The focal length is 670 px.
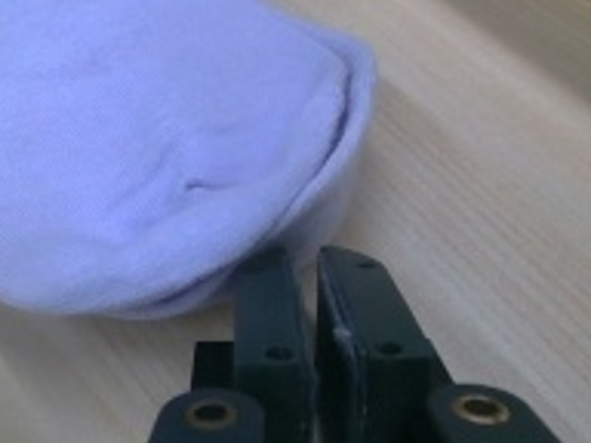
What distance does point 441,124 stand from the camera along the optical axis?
0.142 metres

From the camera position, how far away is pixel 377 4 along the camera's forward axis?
6.51 inches

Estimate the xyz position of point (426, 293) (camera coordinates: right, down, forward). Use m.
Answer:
(0.023, 0.013, 0.119)

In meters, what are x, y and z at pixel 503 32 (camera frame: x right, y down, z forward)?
(0.046, -0.042, 0.158)

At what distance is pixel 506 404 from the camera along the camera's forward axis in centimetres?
6.8

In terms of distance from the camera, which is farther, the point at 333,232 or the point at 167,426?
the point at 333,232

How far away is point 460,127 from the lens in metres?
0.141

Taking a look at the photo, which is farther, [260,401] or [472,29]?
[472,29]

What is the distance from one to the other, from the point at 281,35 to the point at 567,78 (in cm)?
6.3

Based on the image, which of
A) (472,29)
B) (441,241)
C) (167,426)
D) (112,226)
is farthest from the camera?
(472,29)

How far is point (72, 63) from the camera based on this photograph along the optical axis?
13.8 cm

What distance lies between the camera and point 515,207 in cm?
12.9

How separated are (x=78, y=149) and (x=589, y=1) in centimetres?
12.0

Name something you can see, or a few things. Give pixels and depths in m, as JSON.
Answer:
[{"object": "sock", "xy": [103, 115], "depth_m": 0.125}]

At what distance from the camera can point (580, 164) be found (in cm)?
13.5

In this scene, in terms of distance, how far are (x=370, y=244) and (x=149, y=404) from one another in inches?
1.94

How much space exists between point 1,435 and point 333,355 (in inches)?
2.43

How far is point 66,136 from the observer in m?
0.122
